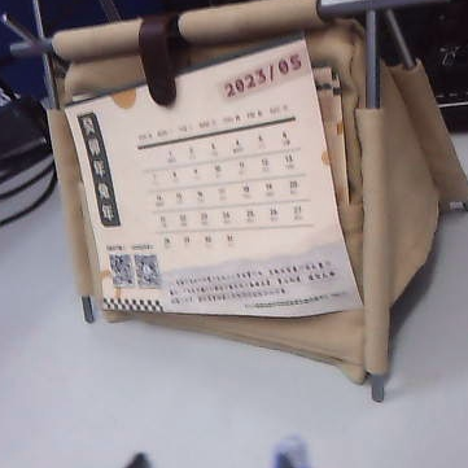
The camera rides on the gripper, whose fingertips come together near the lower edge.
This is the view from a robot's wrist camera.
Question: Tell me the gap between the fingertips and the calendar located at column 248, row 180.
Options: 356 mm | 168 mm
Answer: 168 mm

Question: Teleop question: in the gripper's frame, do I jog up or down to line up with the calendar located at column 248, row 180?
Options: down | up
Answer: down

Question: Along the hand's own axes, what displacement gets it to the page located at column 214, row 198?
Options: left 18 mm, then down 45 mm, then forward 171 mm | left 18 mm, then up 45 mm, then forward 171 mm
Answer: left 18 mm, then down 45 mm, then forward 171 mm

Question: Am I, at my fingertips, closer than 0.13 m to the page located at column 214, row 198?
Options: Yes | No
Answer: No

